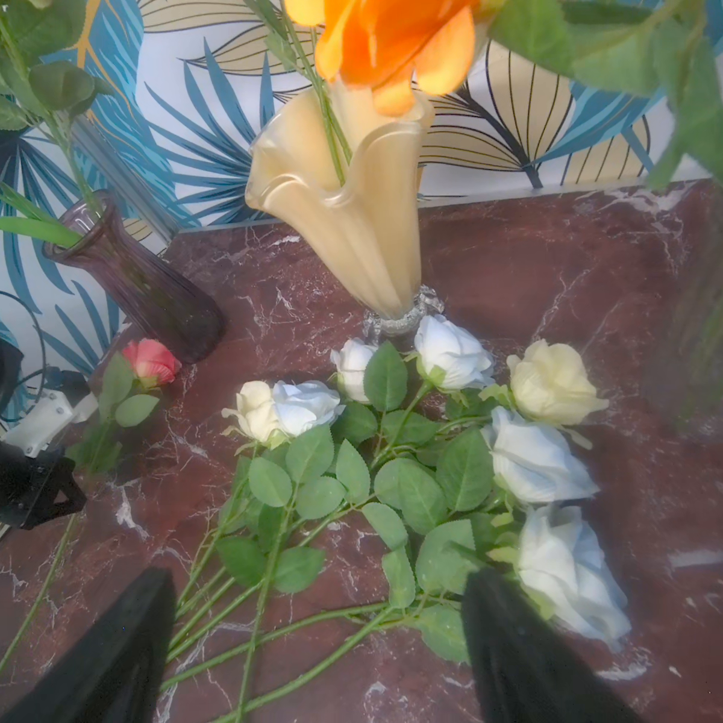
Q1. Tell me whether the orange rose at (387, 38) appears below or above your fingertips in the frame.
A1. In the frame, the orange rose at (387, 38) is above the fingertips.

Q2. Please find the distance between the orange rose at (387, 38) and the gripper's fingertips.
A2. The Euclidean distance from the gripper fingertips to the orange rose at (387, 38) is 4.8 inches.

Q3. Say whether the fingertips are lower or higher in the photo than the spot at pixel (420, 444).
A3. The fingertips are lower in the photo.

